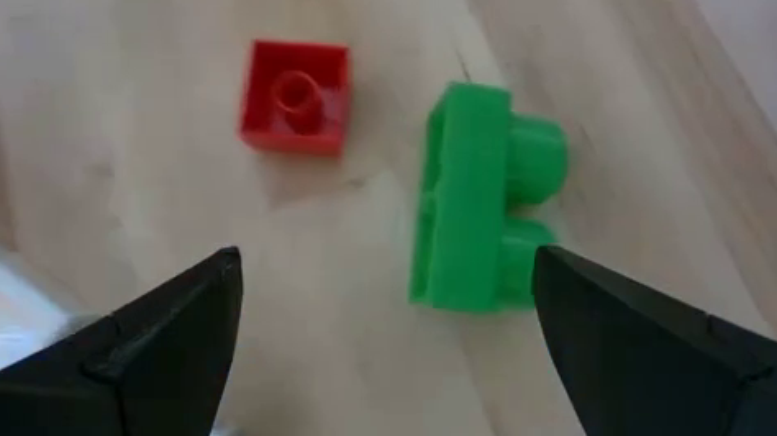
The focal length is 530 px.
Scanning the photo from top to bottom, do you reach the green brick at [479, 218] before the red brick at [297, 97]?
No.
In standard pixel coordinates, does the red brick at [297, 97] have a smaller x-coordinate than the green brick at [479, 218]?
Yes.
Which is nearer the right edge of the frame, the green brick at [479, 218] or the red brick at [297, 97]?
The green brick.
